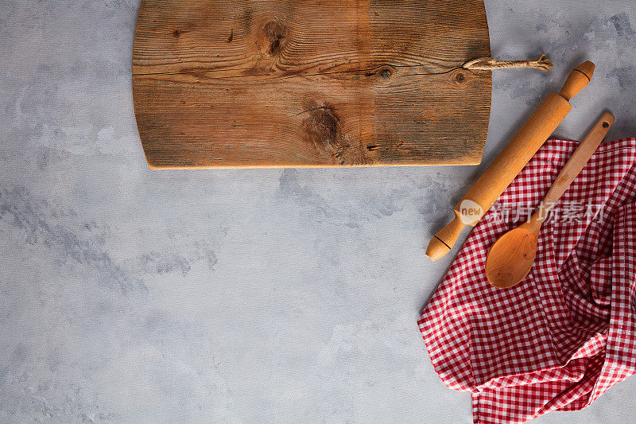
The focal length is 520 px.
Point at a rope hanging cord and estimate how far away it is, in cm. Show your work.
Position in the image: (505, 64)
Opposite edges: (462, 65), (552, 63)
Size in pixels = sqrt((552 - 462)**2 + (65 - 63)**2) = 90 px
Real size ~ 11.5 cm
Depth = focal length * real size / size in pixels = 520 * 11.5 / 90 = 66.4 cm
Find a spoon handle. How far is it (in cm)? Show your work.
Position in the image: (573, 166)
Opposite edges: (532, 225), (611, 114)
Size in pixels = sqrt((611 - 532)**2 + (225 - 114)**2) = 136 px
Real size ~ 18.2 cm
Depth = focal length * real size / size in pixels = 520 * 18.2 / 136 = 69.6 cm
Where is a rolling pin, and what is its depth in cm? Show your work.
Position in the image: (510, 161)
Opposite edges: (429, 257), (591, 63)
Size in pixels = sqrt((591 - 429)**2 + (257 - 63)**2) = 253 px
Real size ~ 33.0 cm
Depth = focal length * real size / size in pixels = 520 * 33.0 / 253 = 67.8 cm
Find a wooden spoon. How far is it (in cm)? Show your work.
Position in the image: (527, 235)
Opposite edges: (492, 284), (611, 114)
Size in pixels = sqrt((611 - 492)**2 + (284 - 114)**2) = 208 px
Real size ~ 28.1 cm
Depth = focal length * real size / size in pixels = 520 * 28.1 / 208 = 70.2 cm
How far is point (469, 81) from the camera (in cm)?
66.9
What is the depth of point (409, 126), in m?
0.667
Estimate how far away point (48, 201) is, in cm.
72.1
